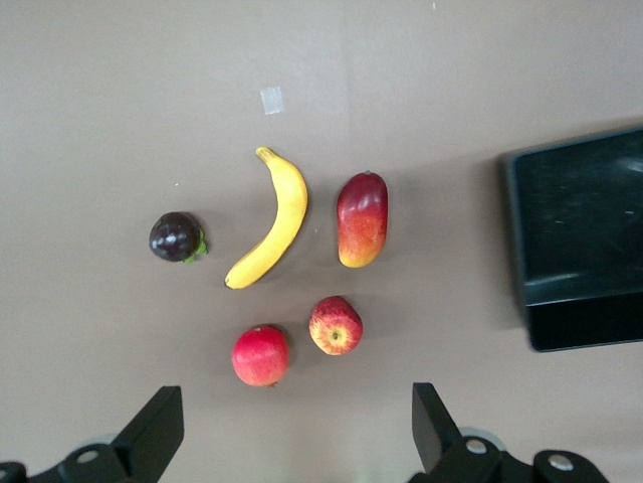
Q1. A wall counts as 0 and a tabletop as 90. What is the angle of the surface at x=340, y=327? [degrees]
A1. 78

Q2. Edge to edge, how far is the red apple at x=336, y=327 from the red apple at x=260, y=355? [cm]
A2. 4

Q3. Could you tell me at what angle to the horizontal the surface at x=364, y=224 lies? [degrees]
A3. 5

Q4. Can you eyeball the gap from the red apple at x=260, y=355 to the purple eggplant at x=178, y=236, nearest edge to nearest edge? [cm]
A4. 12

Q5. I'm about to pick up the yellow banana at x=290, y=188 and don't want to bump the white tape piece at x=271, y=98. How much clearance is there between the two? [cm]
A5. 4

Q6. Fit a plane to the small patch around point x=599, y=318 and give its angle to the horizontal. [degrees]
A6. 86

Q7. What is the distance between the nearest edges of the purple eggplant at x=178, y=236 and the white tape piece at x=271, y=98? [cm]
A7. 15

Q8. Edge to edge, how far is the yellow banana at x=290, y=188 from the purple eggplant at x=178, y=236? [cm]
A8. 4

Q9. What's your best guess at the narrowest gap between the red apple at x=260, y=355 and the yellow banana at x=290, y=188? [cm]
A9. 6

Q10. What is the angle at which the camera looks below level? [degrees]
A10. 73

